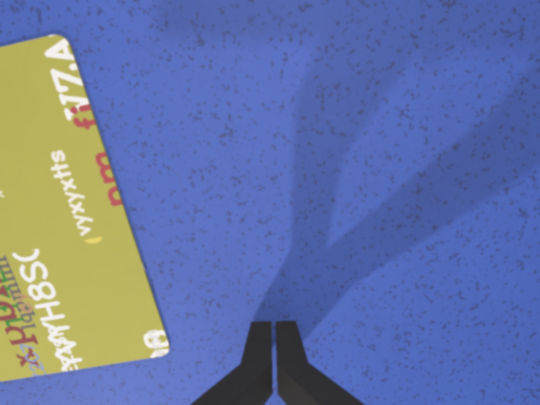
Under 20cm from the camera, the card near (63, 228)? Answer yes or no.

yes

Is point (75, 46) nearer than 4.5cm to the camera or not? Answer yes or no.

no

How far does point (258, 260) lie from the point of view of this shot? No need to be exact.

13cm

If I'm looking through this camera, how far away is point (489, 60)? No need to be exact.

11cm

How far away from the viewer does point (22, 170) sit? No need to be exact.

12cm

